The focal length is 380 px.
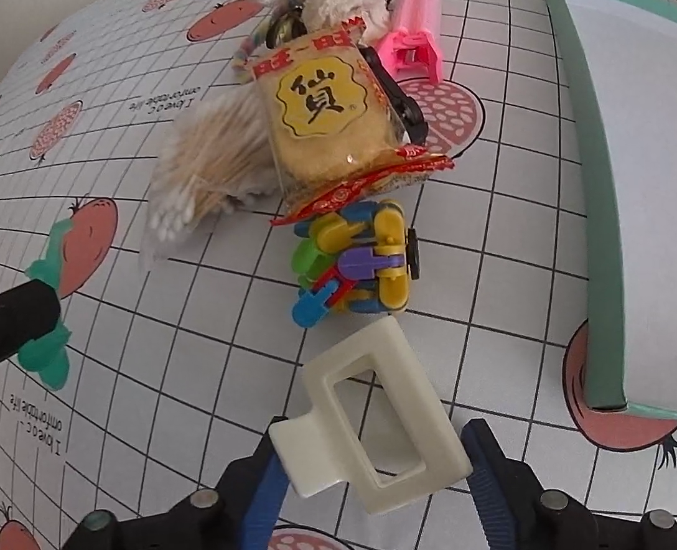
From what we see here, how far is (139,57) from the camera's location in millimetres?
271

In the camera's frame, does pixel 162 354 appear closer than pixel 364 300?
No

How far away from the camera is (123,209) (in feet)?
0.633

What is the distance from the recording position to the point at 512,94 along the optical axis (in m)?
0.169

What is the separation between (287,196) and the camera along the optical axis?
0.380 feet

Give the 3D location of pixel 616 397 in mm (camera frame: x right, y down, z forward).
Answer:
(81, 33, 85)

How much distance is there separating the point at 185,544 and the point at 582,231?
16.9 centimetres

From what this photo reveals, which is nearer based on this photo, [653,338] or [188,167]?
[653,338]

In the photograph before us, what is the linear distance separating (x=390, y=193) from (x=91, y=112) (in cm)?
27.5

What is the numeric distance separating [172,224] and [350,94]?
3.51 inches

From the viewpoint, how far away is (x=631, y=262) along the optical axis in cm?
12.3

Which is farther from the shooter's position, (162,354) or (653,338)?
(162,354)

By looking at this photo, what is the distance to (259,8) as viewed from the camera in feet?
0.831

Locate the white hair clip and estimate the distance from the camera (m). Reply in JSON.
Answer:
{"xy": [374, 422], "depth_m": 0.125}

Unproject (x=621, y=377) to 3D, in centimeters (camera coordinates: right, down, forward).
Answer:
(8.0, 2.7, 8.4)

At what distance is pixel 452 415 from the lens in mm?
121

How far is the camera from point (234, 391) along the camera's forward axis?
14.0 centimetres

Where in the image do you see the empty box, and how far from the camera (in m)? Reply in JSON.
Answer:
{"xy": [574, 72], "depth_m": 0.151}

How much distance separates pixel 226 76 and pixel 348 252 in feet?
0.595
